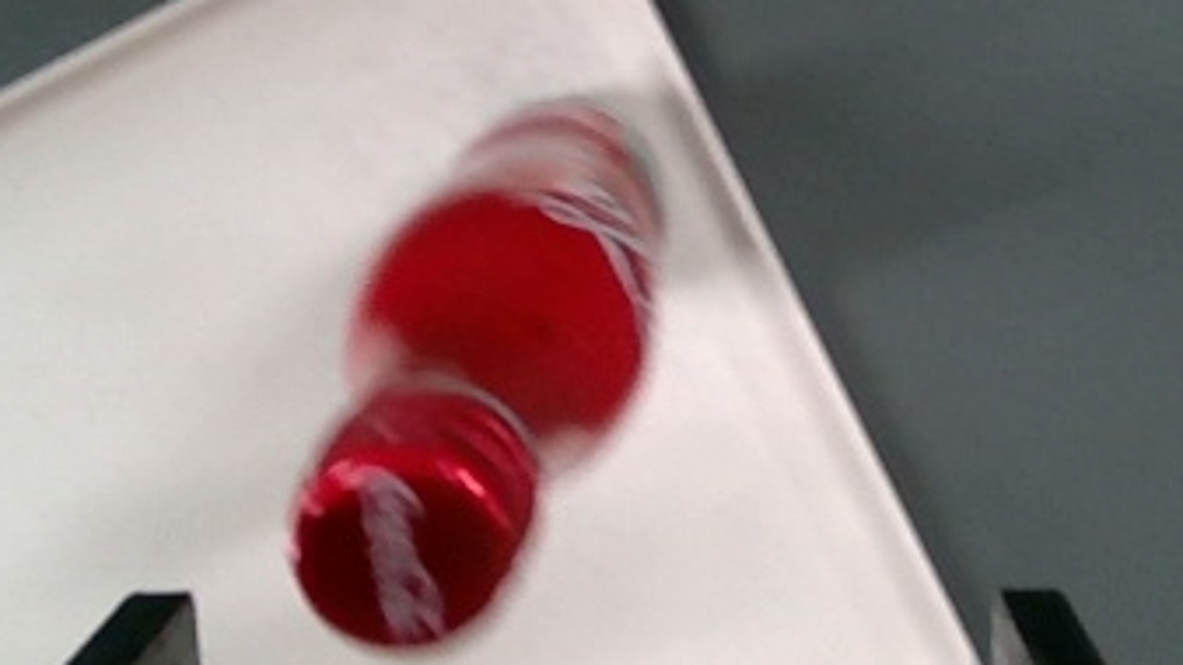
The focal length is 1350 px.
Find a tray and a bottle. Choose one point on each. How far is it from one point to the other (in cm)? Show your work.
Tray: at (8, 379), depth ≈ 33.3 cm
Bottle: at (498, 327), depth ≈ 20.6 cm
Gap in the image plane ≈ 14.1 cm
Depth gap = 33.3 - 20.6 = 12.7 cm
Total distance = sqrt(gap in the image plane^2 + depth gap^2) = sqrt(14.1^2 + 12.7^2) = 19.0 cm
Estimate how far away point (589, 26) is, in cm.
32.0
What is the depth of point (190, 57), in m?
0.321
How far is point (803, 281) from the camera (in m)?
0.334
